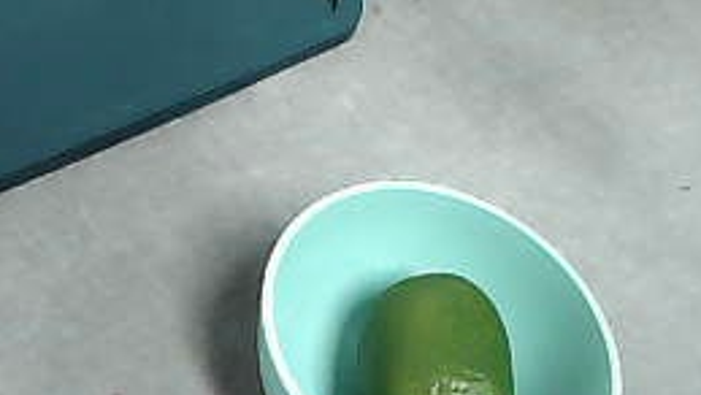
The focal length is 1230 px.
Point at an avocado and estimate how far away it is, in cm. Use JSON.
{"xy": [434, 347], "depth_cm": 39.1}
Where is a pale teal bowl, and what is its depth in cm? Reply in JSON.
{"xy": [361, 239], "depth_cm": 43.4}
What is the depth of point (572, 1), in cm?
59.8
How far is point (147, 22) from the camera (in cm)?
51.4
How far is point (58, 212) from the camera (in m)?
0.448
